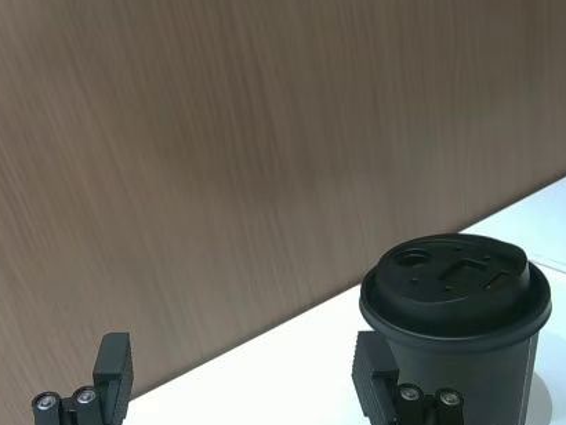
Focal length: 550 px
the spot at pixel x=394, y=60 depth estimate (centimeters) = 45.0
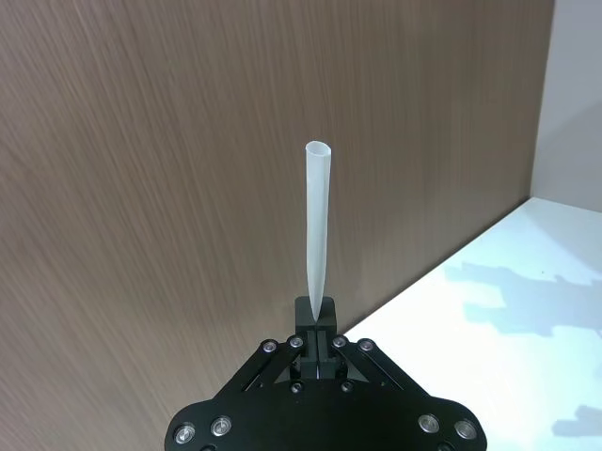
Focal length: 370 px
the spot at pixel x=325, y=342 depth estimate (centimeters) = 15.9
